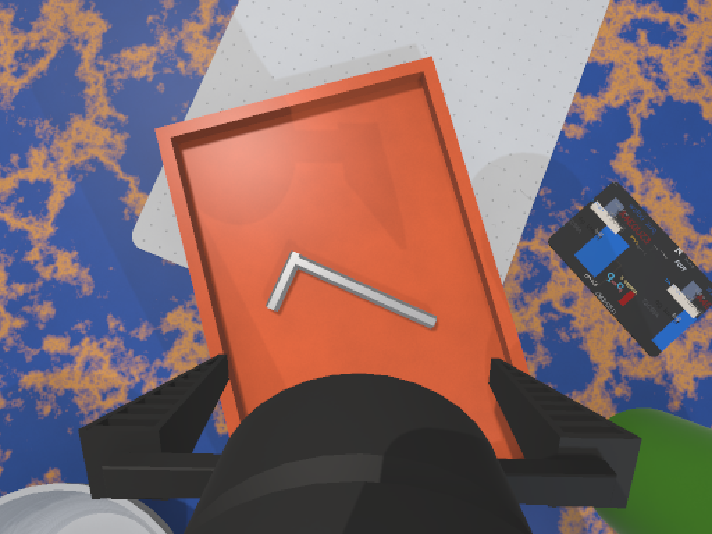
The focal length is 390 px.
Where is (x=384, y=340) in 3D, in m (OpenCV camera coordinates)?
(0.015, 0.039, 0.209)

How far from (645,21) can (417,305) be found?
0.216 m

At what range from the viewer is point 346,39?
8.92 inches

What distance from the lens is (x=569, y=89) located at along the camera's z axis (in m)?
0.225

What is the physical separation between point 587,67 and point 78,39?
0.297 metres

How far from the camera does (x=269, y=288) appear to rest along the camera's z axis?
21.1cm

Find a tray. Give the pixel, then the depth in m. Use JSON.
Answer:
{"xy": [353, 216], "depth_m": 0.215}

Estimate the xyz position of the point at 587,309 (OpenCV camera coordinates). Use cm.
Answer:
(12.8, 2.3, 21.5)

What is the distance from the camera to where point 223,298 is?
0.211m

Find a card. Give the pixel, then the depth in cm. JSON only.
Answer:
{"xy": [633, 269], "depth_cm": 21.6}

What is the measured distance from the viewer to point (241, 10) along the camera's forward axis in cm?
22.8

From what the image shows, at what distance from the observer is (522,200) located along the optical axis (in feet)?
0.719

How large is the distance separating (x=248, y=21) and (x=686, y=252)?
28.2cm

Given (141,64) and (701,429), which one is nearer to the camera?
(701,429)

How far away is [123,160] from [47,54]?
0.256 feet

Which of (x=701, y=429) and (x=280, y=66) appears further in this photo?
(x=280, y=66)

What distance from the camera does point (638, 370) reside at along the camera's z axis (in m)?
0.212

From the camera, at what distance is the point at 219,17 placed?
228 millimetres

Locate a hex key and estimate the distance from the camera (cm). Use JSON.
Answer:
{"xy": [344, 284], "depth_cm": 20.5}
